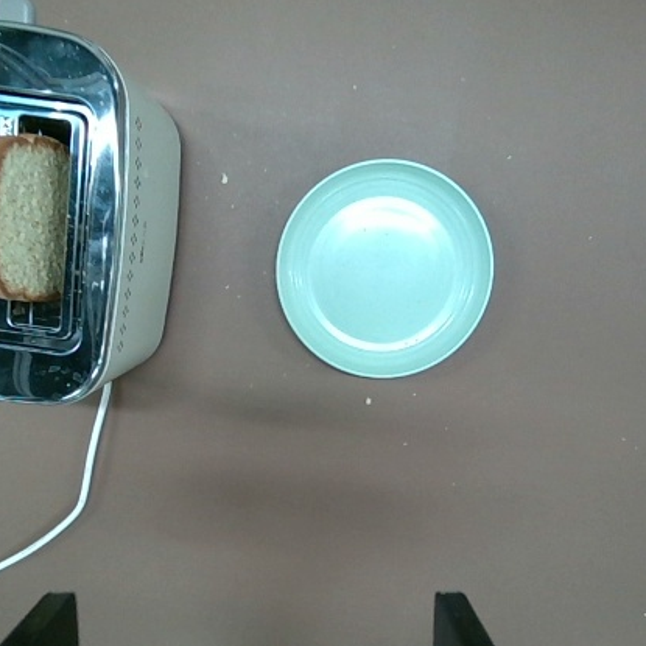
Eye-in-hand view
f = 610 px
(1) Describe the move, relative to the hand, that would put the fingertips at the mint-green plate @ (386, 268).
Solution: 0.095 meters right / 0.129 meters up / 0.419 meters forward
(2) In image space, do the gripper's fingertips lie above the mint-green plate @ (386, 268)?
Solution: no
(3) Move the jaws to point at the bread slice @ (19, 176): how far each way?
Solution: 0.161 meters left / 0.168 meters up
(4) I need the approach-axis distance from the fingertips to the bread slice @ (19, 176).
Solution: 0.222 meters
